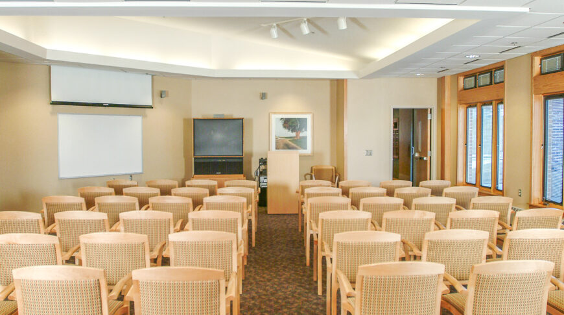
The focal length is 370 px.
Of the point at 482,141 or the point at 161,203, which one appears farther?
the point at 482,141

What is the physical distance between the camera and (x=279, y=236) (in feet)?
21.8

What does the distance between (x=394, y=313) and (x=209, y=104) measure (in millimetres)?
9185

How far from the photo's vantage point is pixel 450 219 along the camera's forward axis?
3943mm

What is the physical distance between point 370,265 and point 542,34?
5.39m

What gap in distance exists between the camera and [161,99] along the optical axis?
32.8ft

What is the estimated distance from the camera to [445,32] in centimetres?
579

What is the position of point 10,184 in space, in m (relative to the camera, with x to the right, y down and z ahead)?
(-5.62, 0.55, 7.65)

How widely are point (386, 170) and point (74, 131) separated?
7908 millimetres

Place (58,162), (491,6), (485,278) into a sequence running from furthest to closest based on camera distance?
(58,162) → (491,6) → (485,278)

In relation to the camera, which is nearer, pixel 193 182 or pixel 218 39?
pixel 193 182

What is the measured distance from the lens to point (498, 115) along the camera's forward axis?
8.12m

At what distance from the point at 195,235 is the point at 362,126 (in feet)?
25.7

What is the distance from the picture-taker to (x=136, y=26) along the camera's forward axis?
29.7ft

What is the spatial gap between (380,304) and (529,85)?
6544mm

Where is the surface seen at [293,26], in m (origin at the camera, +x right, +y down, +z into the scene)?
(0.26, -2.86, 8.12)

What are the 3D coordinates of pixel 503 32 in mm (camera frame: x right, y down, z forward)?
(3298, -1854, 5520)

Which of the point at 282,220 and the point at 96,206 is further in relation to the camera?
the point at 282,220

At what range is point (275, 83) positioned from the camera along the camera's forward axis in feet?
35.6

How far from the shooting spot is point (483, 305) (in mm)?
2408

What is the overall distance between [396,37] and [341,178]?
13.7ft

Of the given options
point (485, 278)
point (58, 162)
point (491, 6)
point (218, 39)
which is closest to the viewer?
point (485, 278)

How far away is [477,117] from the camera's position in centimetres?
896
